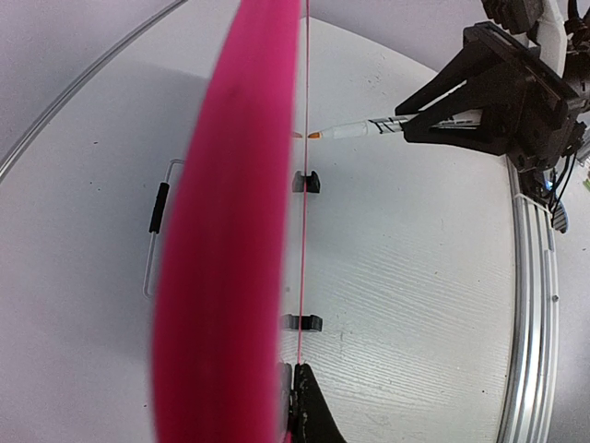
What is the Euclidean distance between the spot at pixel column 343, row 226 and the spot at pixel column 484, row 274, in inches?
=> 8.4 in
What is the true 3D distance from the spot at pixel column 357, row 234 to the spot at pixel column 40, row 188, in inches?
=> 15.2 in
Tell me the distance between the camera and the spot at pixel column 484, row 274. Give it in inches.
=> 14.2 in
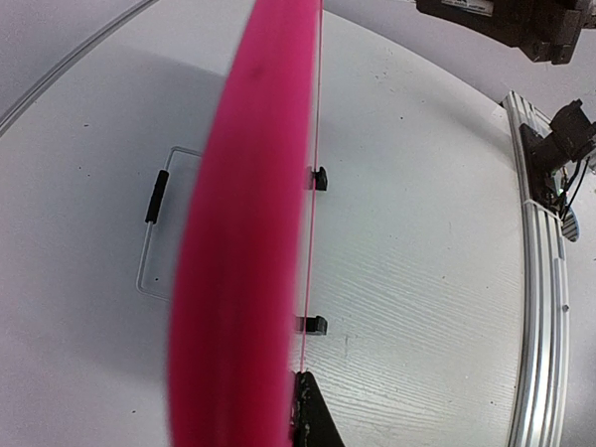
What is the Euclidean distance between the spot at pixel column 370, row 166 and the spot at pixel column 420, row 26, in inches?
=> 14.8 in
What is the true 3D distance from the spot at pixel column 180, row 95 to the spot at pixel column 524, row 25, in inches?
=> 14.6 in
Tell me the distance between the camera and the spot at pixel column 493, row 429. Give it in inches.
=> 11.6 in
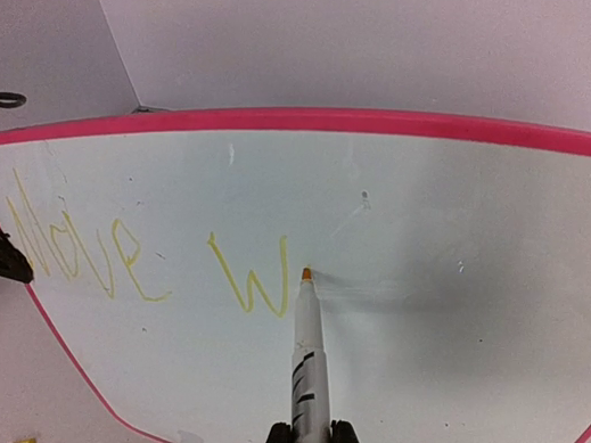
What is the Euclidean distance between the spot at pixel column 262, row 58 and the spot at pixel column 527, row 264, in inches?
=> 21.2 in
What is the true 3D distance from the spot at pixel column 155, row 139 to the spot at pixel column 263, row 358, in inches?
=> 4.3 in
Tell me the distance between the camera and the spot at pixel column 107, row 262. Give it in inches.
=> 6.8 in
